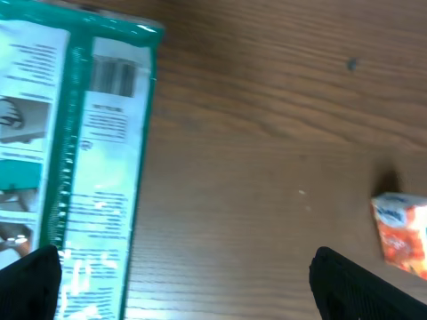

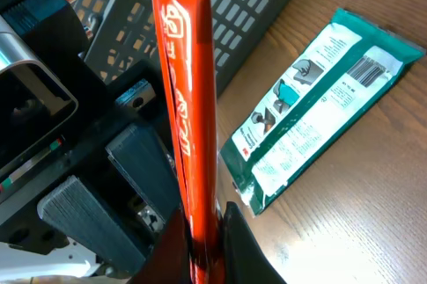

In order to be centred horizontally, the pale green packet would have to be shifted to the left.
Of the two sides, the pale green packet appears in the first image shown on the left.
